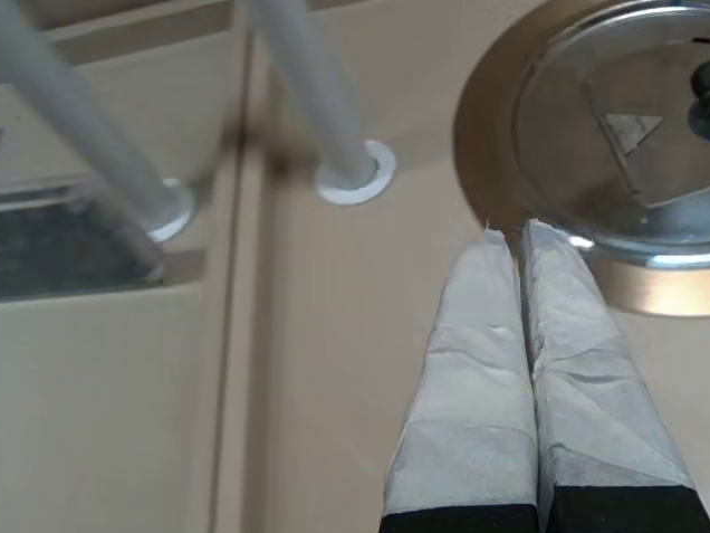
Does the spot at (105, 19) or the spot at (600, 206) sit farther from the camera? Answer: Of the two, the spot at (105, 19) and the spot at (600, 206), the farther is the spot at (105, 19).
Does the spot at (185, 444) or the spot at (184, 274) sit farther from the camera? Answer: Of the two, the spot at (185, 444) and the spot at (184, 274), the farther is the spot at (184, 274).
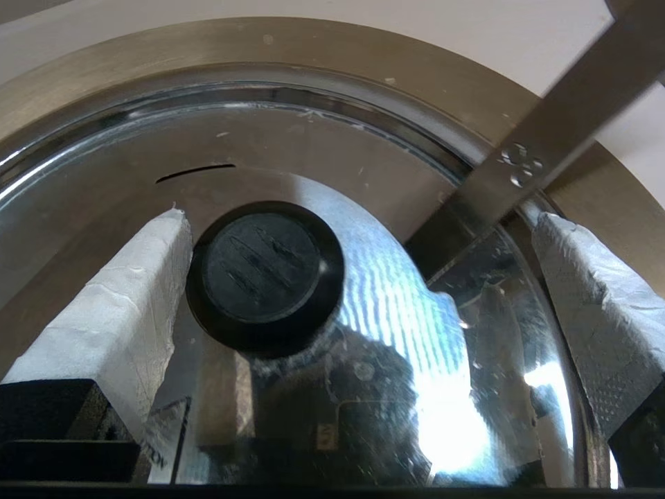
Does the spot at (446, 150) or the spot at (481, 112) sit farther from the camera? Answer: Of the two, the spot at (446, 150) and the spot at (481, 112), the farther is the spot at (481, 112).
